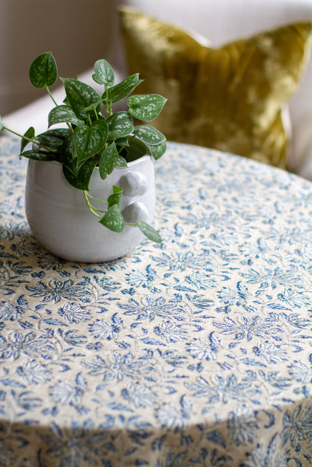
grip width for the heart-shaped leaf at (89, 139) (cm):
3.6
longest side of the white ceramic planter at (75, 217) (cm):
15.4
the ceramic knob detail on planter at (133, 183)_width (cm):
3.3
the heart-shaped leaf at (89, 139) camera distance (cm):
78.2
